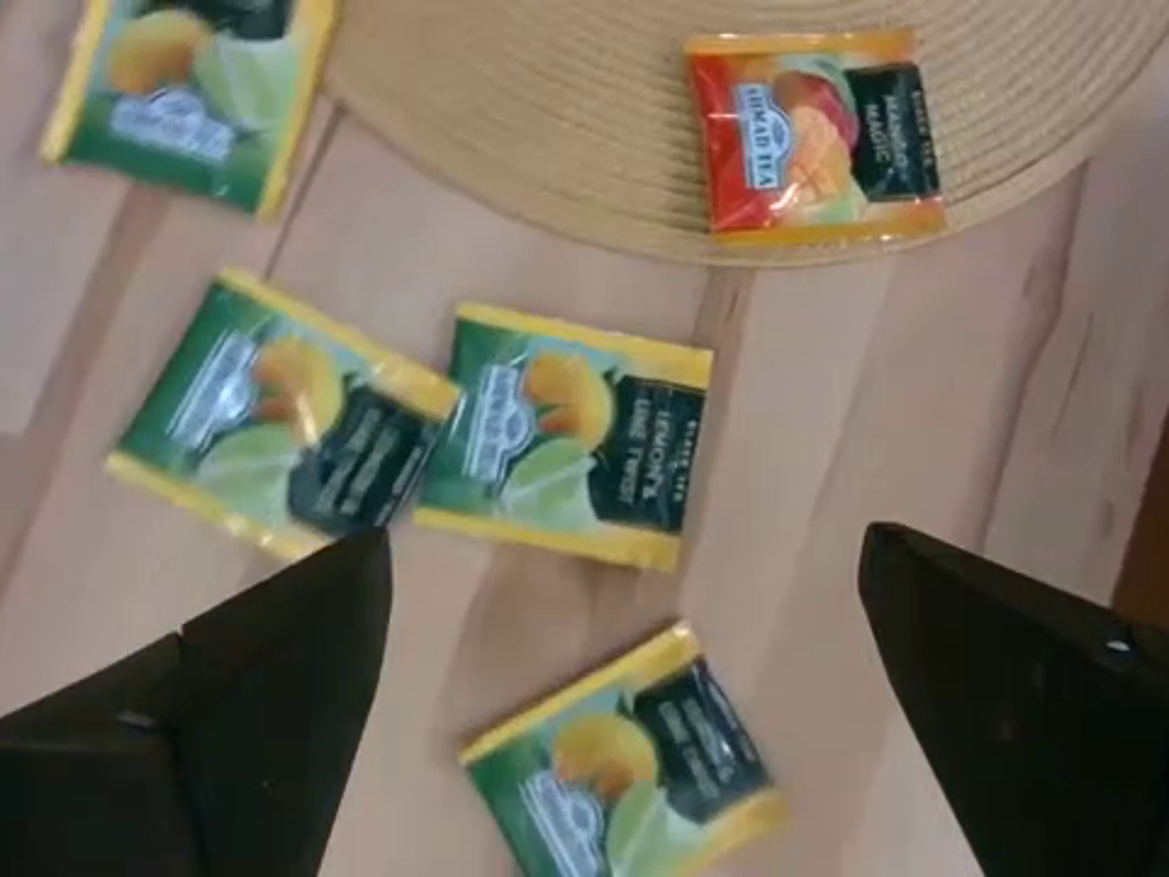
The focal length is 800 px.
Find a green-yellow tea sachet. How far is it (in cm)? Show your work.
Pixel: (286, 429)
Endpoints: (166, 366), (407, 494)
Apparent size = sqrt((407 - 166)**2 + (494 - 366)**2) = 273 px
Actual size ~ 7.5 cm
Distance from the camera = focal length * actual size / apparent size = 800 * 7.5 / 273 = 22.0 cm
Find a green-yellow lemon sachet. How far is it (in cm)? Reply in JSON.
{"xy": [619, 778], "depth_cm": 22.7}
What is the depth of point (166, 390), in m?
0.22
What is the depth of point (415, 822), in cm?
22.2
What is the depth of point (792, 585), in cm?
23.9
